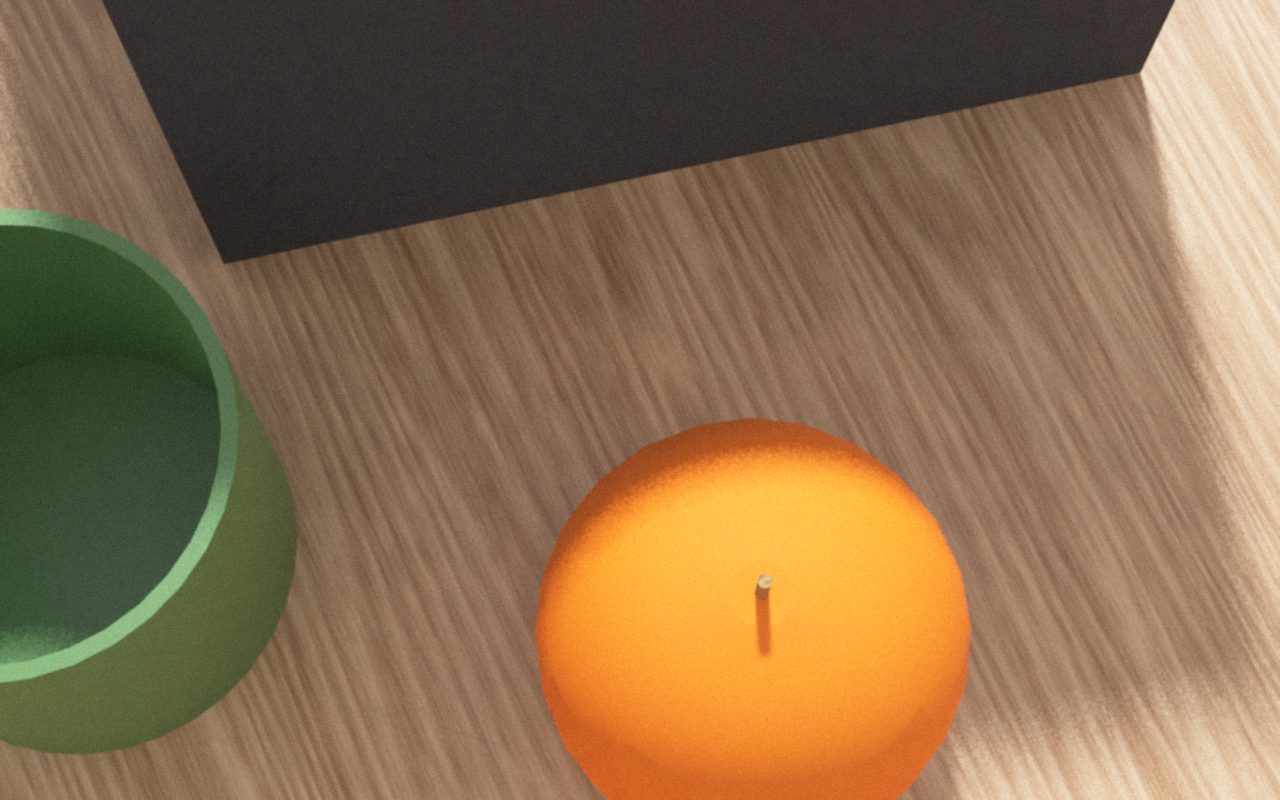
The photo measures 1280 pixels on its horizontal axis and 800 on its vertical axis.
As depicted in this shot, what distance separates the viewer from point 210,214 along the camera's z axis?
1.652 feet

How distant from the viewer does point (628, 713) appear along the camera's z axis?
1.448 ft

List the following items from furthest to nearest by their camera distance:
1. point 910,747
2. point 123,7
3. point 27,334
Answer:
point 27,334, point 910,747, point 123,7

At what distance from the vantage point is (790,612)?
43.5 cm

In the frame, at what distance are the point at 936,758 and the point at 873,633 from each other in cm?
7.4

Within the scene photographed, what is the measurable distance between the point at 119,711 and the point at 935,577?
0.153 metres

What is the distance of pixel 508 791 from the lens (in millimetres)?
500

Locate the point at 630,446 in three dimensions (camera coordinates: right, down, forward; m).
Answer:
(-0.002, 0.010, 0.520)

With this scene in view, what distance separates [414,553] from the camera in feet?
1.686

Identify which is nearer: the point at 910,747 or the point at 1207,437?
the point at 910,747

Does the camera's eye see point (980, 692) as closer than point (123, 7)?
No

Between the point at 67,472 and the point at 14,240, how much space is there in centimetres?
7.3

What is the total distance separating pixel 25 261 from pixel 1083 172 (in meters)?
0.221

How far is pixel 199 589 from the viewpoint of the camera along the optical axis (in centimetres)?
44.1

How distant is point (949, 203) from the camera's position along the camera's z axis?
21.09 inches

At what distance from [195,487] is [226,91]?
0.319 ft

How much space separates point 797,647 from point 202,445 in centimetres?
14.6

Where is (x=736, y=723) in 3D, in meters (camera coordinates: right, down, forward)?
(0.017, 0.056, 0.435)

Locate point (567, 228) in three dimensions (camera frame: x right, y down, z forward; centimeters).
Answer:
(-1.5, -3.6, 53.4)

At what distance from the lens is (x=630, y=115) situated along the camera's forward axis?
503 millimetres

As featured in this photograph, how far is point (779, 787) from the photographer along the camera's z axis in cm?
44.0

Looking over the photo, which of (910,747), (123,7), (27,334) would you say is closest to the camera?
(123,7)
